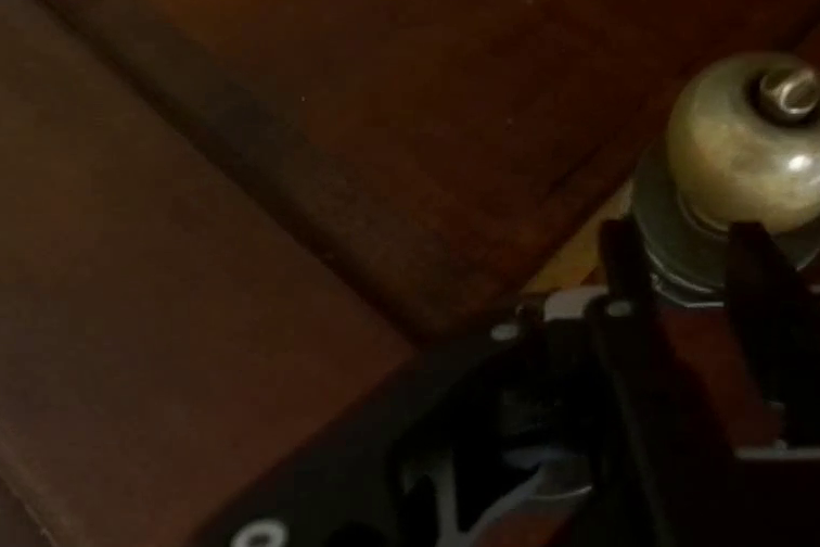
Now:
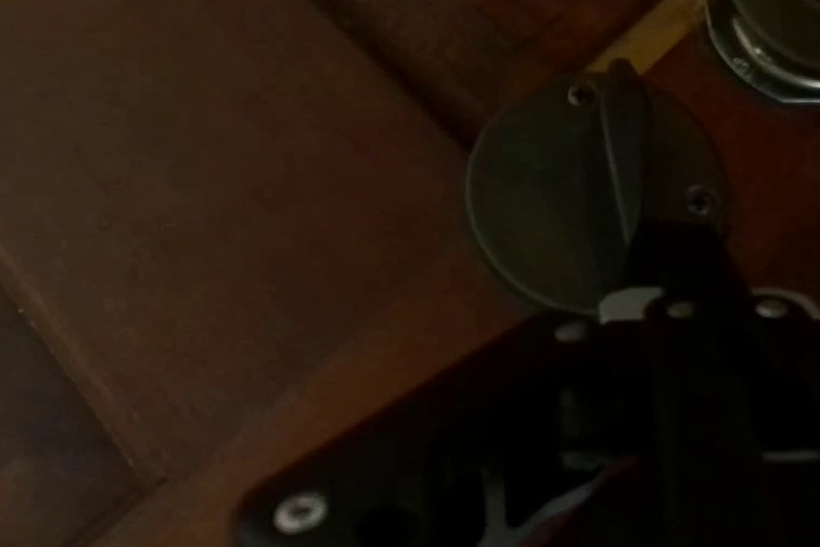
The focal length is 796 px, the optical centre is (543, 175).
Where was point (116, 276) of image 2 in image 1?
[137, 499]
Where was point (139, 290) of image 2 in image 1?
[158, 510]
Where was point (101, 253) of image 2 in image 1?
[123, 479]
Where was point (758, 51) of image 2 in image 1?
[664, 269]
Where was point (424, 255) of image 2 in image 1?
hidden
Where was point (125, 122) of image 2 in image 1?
[141, 358]
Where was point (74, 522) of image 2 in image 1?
out of view
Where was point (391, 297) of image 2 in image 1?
hidden
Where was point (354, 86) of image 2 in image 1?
[337, 314]
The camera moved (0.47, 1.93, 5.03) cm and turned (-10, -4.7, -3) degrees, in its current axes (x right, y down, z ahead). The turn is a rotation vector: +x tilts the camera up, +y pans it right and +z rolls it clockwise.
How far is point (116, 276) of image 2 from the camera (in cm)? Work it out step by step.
In image 1: (137, 499)
Lens distortion: small
With the camera's turn undone = (137, 499) rotated by (10, 4.7, 3) degrees = (222, 320)
Disparity in x = 222 − 116 = 106 px
Pixels from centre = 222 − 543 = -321 px
Depth = (focal length × move right − pixels from centre × move ahead) / disparity = (796 × 0.47 − (-321) × 5.03) / 106 = (374.12 − (-1614.63)) / 106 = 1988.75 / 106 = 18.8 cm
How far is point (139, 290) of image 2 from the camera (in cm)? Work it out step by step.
In image 1: (158, 510)
Lens distortion: small
With the camera's turn undone = (158, 510) rotated by (10, 4.7, 3) degrees = (241, 331)
Disparity in x = 241 − 139 = 102 px
Pixels from centre = 241 − 543 = -302 px
Depth = (focal length × move right − pixels from centre × move ahead) / disparity = (796 × 0.47 − (-302) × 5.03) / 102 = (374.12 − (-1519.06)) / 102 = 1893.18 / 102 = 18.6 cm
